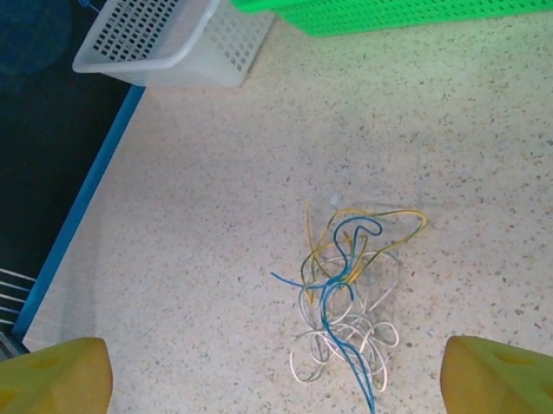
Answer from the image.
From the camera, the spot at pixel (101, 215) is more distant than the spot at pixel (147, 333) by 17.7 cm.
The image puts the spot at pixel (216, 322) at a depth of 42.8 cm.
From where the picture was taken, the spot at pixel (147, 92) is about 73.3 cm away.
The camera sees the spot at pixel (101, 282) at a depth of 58.7 cm.
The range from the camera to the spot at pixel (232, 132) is 53.6 cm.
